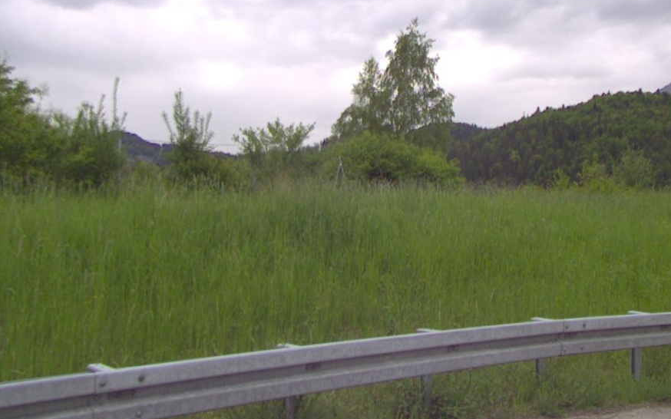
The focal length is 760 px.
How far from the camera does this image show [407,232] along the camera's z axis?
1151cm

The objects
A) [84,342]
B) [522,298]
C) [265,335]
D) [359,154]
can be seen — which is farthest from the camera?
[359,154]

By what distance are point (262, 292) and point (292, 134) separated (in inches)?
434

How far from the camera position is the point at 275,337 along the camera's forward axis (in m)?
7.63

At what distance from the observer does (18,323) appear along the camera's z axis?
20.2ft

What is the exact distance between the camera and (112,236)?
8.51 m

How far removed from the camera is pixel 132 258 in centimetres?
800

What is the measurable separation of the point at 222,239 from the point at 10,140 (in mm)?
5360

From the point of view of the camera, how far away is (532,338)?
20.4 feet

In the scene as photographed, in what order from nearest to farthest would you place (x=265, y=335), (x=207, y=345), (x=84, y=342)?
1. (x=84, y=342)
2. (x=207, y=345)
3. (x=265, y=335)

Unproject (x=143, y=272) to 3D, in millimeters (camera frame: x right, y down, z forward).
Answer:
(-1987, 635, 7895)

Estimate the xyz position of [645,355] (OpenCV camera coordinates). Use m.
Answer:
(3.02, 1.37, 7.41)

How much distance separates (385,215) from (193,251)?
175 inches

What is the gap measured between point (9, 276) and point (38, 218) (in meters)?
1.50

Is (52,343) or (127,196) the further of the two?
(127,196)

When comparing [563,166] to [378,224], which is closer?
[378,224]

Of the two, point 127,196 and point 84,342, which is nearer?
point 84,342

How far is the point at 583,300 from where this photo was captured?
1011 centimetres

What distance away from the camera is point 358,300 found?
8884mm

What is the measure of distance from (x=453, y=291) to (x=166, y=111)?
29.7 feet

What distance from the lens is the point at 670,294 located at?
10906 millimetres

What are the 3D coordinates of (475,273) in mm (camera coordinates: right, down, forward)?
(1918, 850, 10418)

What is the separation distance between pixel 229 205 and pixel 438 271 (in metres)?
3.02
